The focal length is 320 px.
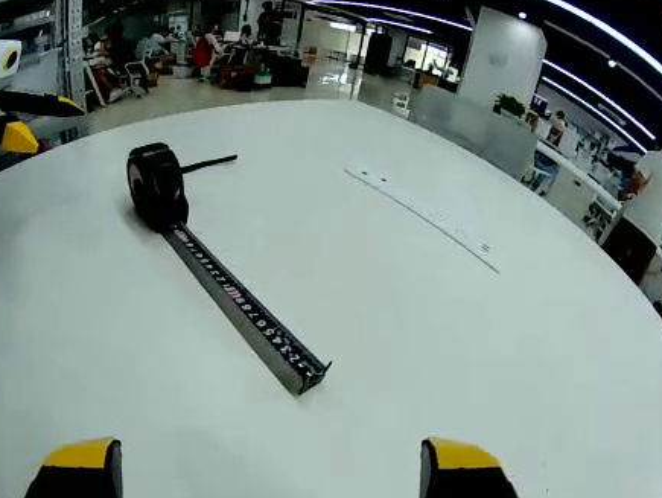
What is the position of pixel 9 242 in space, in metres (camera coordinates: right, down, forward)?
(-0.382, -0.026, 0.243)

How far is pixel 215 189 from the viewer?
15.85 inches

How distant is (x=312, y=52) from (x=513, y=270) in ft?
19.829

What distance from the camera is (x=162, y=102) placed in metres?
3.343

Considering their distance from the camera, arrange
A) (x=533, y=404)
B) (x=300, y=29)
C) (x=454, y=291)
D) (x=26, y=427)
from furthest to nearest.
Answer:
(x=300, y=29)
(x=454, y=291)
(x=533, y=404)
(x=26, y=427)

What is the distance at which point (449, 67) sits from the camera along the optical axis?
16.528 feet

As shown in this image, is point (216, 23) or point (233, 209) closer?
point (233, 209)

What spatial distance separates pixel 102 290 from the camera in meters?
0.233

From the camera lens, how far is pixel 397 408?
8.46 inches

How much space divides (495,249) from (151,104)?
4157 mm

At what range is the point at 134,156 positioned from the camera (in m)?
0.287

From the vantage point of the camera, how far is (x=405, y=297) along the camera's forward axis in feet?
1.031

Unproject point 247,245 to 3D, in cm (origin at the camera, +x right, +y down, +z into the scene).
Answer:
(-8.5, -0.4, 32.2)

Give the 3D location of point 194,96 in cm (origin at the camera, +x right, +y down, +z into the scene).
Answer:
(-170.8, -211.7, 369.0)

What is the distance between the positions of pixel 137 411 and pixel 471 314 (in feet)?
1.055

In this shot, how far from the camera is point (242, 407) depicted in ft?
0.619

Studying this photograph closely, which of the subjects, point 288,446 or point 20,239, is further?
point 20,239

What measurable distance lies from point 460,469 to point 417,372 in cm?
16.4

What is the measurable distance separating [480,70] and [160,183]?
244.53 inches

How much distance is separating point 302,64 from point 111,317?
17.583ft

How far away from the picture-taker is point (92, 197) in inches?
13.48

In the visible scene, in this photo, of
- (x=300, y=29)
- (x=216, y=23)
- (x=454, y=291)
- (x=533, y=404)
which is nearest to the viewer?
(x=533, y=404)

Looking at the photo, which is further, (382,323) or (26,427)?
(382,323)
